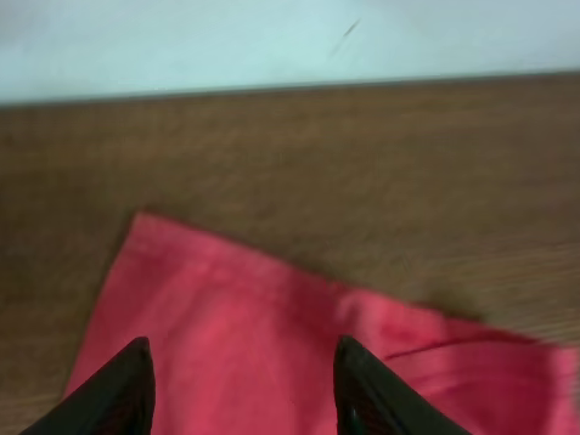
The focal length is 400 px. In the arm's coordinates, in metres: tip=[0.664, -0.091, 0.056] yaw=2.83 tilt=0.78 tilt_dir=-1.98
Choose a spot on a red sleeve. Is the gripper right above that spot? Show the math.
Red sleeve: at (258, 326)
Where the gripper would land: (230, 353)
Error right in the picture: about 0.010 m
Error up in the picture: about 0.011 m
Picture right, in the arm's axes = (cos(yaw), sin(yaw)) = (cos(2.83), sin(2.83)) = (-0.952, 0.307)
Picture up, in the arm's axes = (-sin(yaw), cos(yaw)) = (-0.307, -0.952)
Move = error right * picture right + error up * picture up = 0.010 * (-0.952, 0.307) + 0.011 * (-0.307, -0.952) = (-0.013, -0.007) m
Target = tip + move = (0.664, -0.091) + (-0.013, -0.007) = (0.651, -0.098) m
Distance to move = sqrt((-0.013)^2 + (-0.007)^2) = 0.015 m
Lined up (within 0.02 m)? 0.015 < 0.02, so yes
